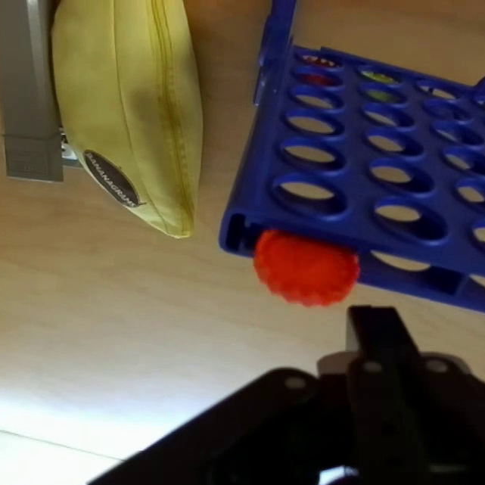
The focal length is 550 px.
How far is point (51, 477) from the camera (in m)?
0.677
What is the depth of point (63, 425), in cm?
65.3
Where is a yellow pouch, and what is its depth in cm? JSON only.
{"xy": [128, 113], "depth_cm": 36.8}
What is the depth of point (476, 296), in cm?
17.6
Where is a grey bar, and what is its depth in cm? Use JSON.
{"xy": [31, 91], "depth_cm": 36.5}
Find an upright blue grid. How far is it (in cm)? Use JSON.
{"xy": [439, 181], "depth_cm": 20.6}
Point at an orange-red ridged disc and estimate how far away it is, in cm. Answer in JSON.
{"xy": [306, 269], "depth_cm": 16.3}
